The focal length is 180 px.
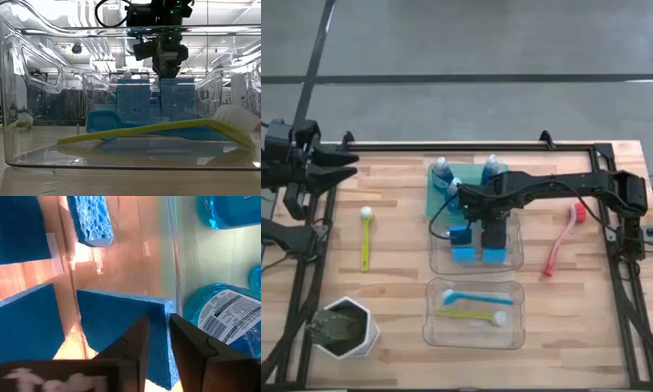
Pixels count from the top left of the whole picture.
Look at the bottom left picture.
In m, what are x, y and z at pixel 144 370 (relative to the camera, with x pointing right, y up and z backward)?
(0.006, -0.035, -0.080)

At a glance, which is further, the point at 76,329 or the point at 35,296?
the point at 76,329

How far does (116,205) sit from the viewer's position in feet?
0.562

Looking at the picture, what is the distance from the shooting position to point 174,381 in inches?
4.31

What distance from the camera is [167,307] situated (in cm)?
10.0

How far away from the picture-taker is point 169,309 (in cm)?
10.1

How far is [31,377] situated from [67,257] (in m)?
0.159

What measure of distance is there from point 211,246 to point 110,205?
0.114 m

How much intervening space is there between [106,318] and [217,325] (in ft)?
0.300

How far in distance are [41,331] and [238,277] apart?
20.9cm

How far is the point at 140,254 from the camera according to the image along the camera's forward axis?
7.23 inches

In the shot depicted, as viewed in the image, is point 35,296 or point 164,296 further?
point 164,296

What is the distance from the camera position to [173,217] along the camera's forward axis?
176mm

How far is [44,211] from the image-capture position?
0.170 meters

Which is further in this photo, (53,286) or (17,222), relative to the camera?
(53,286)

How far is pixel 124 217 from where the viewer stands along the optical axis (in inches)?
6.86

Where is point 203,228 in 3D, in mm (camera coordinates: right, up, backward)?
(78, 70, -180)
